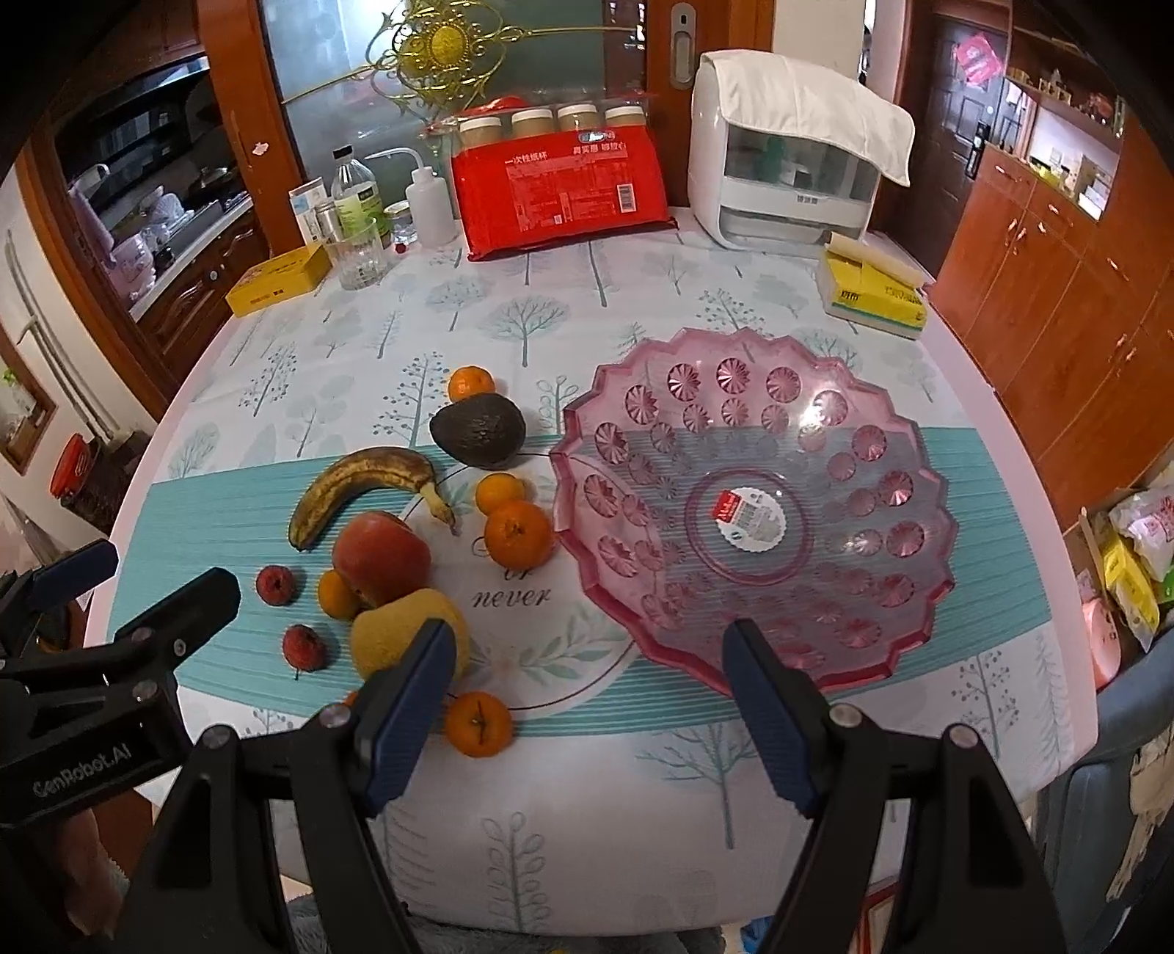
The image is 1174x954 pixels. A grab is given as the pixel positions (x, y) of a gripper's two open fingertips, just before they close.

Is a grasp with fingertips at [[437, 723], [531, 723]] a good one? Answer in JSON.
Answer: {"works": true}

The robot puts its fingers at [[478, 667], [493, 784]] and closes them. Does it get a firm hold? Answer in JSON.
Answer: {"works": true}

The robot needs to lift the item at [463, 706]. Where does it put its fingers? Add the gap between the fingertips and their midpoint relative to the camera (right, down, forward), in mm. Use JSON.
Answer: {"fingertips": [[474, 773], [492, 678]], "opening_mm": 61, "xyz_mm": [-63, 131, 239]}

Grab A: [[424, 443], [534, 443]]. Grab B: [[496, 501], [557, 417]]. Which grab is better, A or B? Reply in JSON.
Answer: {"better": "A", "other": "slips"}

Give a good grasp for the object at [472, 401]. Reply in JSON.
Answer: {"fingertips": [[425, 445], [534, 430]]}

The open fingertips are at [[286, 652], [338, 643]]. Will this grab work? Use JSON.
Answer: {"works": true}

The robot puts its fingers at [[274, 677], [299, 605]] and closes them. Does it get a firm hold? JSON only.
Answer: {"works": false, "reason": "slips"}

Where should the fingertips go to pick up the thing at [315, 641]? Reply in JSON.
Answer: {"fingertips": [[282, 661], [344, 653]]}

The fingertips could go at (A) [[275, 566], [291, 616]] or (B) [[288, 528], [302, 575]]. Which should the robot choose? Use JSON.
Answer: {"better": "A", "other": "slips"}

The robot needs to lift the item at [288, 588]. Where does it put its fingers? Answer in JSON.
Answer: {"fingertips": [[268, 619], [298, 561]]}

